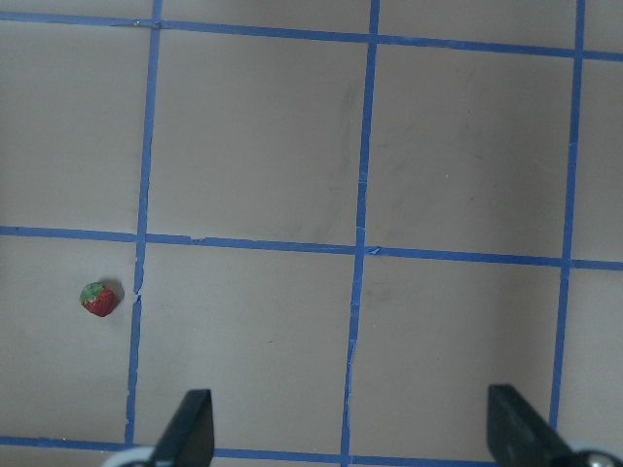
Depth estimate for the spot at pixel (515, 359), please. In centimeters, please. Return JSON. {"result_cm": 51.2}
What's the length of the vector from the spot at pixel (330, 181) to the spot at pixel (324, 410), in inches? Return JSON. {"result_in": 10.1}
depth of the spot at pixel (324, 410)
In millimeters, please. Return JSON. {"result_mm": 506}
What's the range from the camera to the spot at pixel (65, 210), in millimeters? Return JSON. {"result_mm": 500}
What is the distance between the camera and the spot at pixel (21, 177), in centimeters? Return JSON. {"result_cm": 49.9}
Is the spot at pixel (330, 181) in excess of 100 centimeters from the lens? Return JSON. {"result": false}
